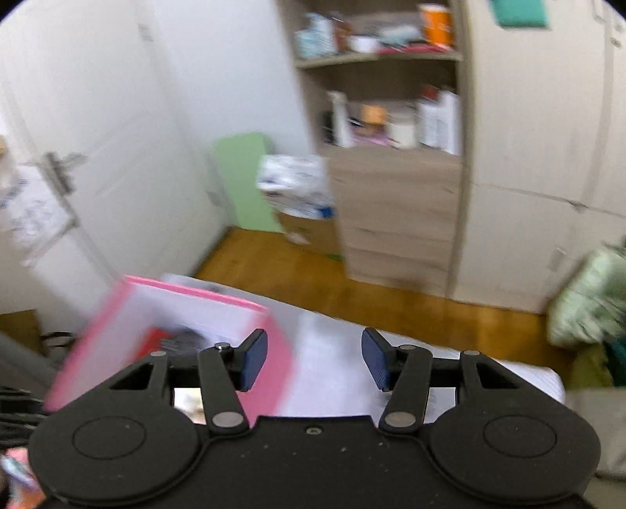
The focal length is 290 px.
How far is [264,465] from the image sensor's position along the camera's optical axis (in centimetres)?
4.5

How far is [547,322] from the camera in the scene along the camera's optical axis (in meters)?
0.909

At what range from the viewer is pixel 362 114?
3.017 ft

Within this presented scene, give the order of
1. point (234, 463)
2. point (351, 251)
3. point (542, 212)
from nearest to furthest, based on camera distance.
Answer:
point (234, 463)
point (542, 212)
point (351, 251)

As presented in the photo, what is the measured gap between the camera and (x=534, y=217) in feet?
2.392

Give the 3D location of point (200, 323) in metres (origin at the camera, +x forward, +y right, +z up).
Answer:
(0.315, -0.127, -0.060)

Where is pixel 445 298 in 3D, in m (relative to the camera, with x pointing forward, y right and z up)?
(1.136, 0.561, -0.115)

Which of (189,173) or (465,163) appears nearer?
(465,163)

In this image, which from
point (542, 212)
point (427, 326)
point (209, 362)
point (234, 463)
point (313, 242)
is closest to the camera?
point (234, 463)

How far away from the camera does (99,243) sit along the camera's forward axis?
1.014 meters

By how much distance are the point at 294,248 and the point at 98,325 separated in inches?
50.90

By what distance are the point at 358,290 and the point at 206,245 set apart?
0.923 m

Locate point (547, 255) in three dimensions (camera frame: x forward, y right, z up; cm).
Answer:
(79.1, 83.8, 5.6)

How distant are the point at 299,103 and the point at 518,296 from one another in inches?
48.78

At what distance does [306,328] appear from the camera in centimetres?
34.1

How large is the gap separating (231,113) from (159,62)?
0.509 m

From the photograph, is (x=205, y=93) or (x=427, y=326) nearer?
(x=427, y=326)

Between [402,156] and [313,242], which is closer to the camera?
[402,156]

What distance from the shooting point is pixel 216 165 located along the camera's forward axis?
1.528 metres

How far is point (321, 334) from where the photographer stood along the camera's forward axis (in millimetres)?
332

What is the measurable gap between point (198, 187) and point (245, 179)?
0.278 meters

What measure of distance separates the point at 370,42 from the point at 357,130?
1.093 feet

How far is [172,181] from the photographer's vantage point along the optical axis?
133.3 centimetres
